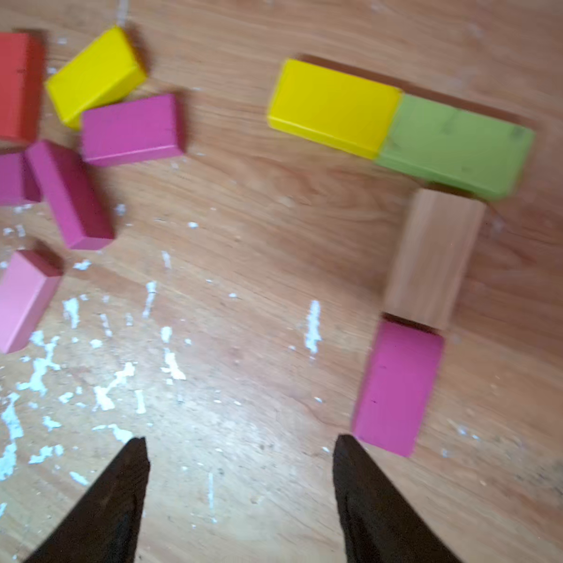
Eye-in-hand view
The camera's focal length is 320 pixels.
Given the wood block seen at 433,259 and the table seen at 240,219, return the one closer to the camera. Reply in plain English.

It's the wood block.

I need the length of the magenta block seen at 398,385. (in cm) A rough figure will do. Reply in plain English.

Best guess, 6 centimetres.

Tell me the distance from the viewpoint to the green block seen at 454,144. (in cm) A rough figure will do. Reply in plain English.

I'd estimate 15 centimetres.

